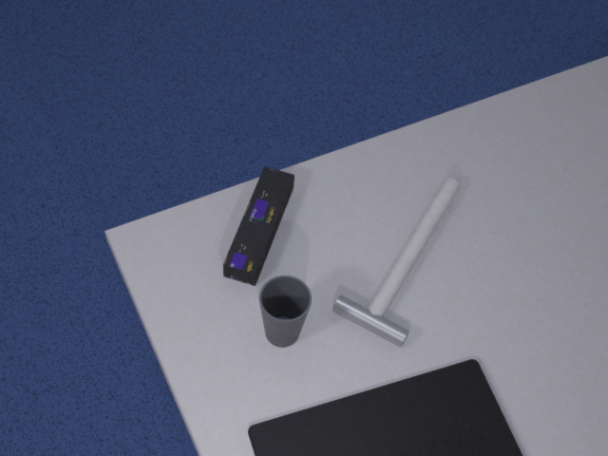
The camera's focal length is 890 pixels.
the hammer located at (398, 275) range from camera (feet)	4.3
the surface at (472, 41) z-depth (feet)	9.5
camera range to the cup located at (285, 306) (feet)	4.1
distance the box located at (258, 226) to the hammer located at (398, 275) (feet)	0.7
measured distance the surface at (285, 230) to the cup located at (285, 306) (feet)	0.5
